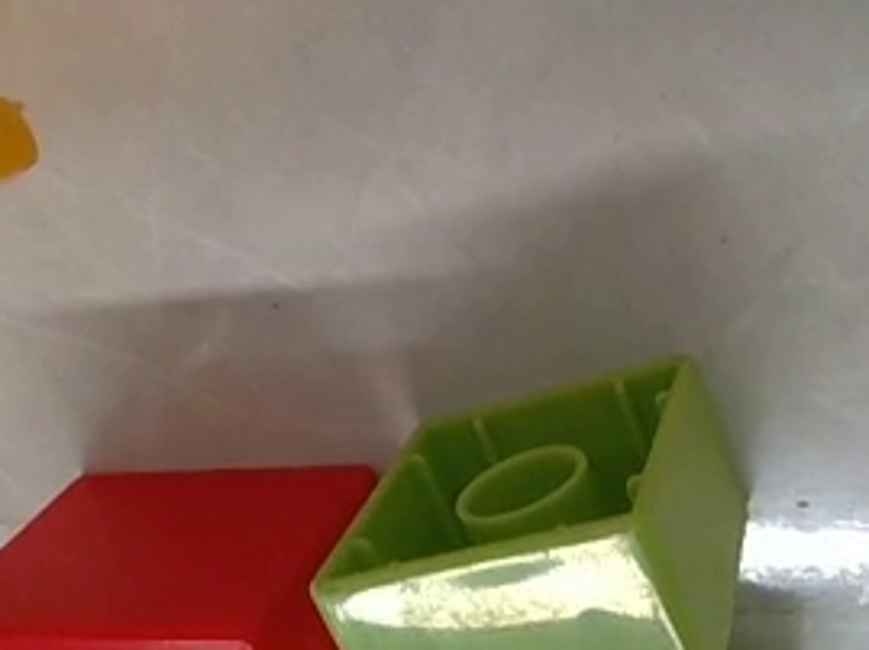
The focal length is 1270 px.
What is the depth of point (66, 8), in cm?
12.6
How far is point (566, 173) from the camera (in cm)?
12.2
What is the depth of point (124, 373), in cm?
14.3
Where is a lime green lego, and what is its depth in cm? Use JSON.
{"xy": [534, 574], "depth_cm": 10.4}
